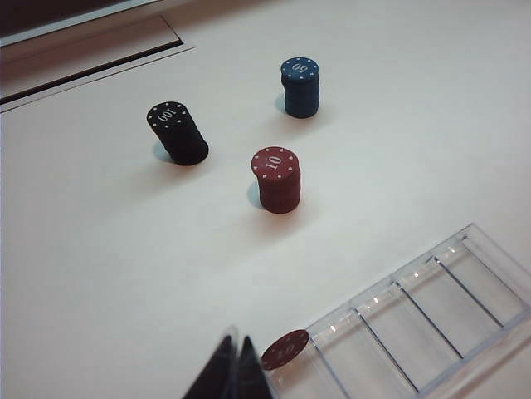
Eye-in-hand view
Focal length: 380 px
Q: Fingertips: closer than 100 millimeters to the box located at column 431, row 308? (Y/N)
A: N
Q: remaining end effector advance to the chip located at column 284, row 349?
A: About 10.8 centimeters, forward only.
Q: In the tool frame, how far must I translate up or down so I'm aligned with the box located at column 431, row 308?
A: The TCP, moving up or down in the tool frame to center on the box located at column 431, row 308, needs to go 13.5 centimeters down.
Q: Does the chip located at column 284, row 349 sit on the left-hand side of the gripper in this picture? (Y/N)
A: N
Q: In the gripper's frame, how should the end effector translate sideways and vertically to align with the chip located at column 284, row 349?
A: The gripper should go 1.6 centimeters right and 12.9 centimeters down.
